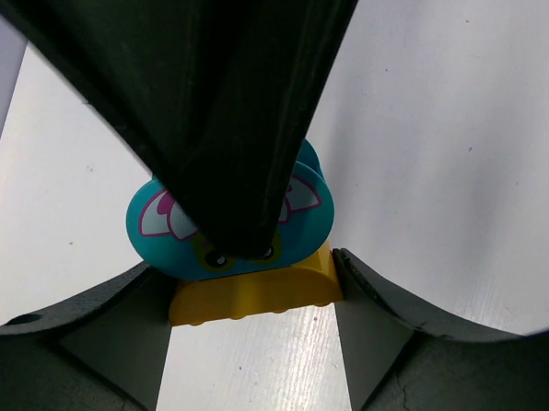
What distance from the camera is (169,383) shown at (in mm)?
329

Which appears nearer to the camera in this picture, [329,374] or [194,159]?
[194,159]

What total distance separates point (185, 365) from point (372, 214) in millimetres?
216

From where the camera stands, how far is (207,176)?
7.9 cm

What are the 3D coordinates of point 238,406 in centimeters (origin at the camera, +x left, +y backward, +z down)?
(3.2, -30.8, 17.6)

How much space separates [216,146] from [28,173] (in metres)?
0.430

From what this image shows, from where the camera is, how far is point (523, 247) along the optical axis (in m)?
0.262

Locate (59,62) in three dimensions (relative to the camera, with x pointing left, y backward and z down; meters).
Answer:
(0.038, -0.063, -0.025)

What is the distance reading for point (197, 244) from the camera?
0.107 metres

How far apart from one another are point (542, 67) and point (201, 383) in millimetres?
380

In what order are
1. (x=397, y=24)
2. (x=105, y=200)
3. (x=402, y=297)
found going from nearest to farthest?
(x=402, y=297) < (x=397, y=24) < (x=105, y=200)

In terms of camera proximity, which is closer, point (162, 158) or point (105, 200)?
point (162, 158)

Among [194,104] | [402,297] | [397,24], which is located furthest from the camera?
[397,24]

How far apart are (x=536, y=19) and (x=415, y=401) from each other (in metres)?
0.329

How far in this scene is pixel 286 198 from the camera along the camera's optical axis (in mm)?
102

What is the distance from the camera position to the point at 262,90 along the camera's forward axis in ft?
0.225

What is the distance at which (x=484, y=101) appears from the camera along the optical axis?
281mm

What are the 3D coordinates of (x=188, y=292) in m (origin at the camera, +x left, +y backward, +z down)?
(0.029, -0.119, 0.029)

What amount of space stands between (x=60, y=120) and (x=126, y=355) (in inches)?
15.50

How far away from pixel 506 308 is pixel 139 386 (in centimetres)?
26.3

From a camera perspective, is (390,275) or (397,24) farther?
(397,24)

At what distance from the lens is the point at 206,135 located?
7.4 cm

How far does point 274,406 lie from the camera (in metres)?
0.300
